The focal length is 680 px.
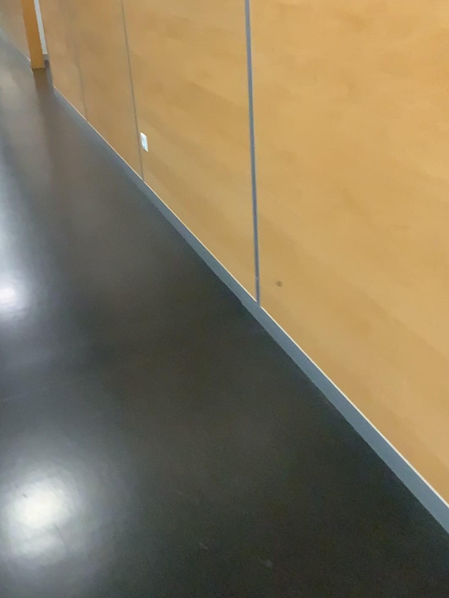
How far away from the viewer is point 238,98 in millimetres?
2314

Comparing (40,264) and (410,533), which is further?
(40,264)

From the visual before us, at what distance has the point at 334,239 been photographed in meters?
1.93

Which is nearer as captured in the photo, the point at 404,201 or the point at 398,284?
the point at 404,201

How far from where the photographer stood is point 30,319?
2741 mm

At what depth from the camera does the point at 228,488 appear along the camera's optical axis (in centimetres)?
190

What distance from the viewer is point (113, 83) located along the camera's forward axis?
157 inches

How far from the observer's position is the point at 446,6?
4.16 ft

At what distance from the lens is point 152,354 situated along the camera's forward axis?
249 centimetres

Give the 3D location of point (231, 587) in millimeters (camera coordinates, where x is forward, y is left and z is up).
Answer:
(1625, -17, -667)

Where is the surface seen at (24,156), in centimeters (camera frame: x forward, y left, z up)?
(478, 144, 102)

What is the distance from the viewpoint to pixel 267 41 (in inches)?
79.0

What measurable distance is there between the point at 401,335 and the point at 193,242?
1.70m

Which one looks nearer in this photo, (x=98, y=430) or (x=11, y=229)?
(x=98, y=430)

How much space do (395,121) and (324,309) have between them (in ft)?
2.38

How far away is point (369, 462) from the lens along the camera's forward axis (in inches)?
76.5

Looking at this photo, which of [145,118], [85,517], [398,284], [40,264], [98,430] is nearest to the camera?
[398,284]

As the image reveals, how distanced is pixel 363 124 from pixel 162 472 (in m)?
1.10

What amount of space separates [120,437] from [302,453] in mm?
552

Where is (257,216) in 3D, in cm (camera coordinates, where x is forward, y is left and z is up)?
(243, -12, 30)

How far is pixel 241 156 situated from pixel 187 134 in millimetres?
616

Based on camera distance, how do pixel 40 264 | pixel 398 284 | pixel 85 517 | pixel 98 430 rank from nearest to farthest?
pixel 398 284, pixel 85 517, pixel 98 430, pixel 40 264

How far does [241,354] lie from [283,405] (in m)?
0.33
